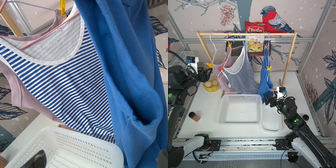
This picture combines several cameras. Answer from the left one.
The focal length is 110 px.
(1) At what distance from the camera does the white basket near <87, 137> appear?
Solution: about 32.7 centimeters
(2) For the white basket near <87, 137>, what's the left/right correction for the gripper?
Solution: left: 4.1 centimeters
